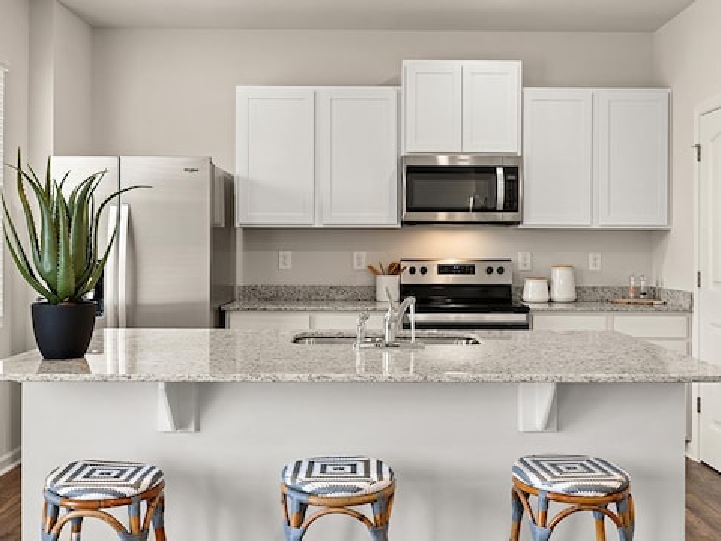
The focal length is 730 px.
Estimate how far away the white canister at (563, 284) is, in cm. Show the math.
Edges: (563, 265), (563, 303)
Real span: about 24.6 cm
Span in the image = 303 - 265 = 38 px
Depth = focal length * real span / span in the image = 730 * 24.6 / 38 = 472.6 cm
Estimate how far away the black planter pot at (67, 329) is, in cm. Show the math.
Edges: (31, 324), (95, 324)
Real span: about 19.2 cm
Span in the image = 95 - 31 = 64 px
Depth = focal length * real span / span in the image = 730 * 19.2 / 64 = 219.0 cm
